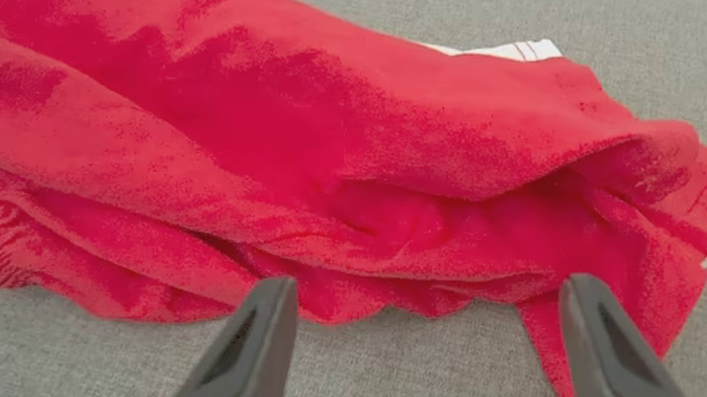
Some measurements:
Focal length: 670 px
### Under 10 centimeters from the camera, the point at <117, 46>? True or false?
false

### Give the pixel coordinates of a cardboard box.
no cardboard box visible

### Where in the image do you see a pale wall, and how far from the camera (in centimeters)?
not in view

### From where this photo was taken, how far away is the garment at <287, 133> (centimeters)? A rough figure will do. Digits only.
21

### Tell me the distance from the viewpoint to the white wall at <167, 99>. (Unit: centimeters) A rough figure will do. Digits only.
no white wall in view

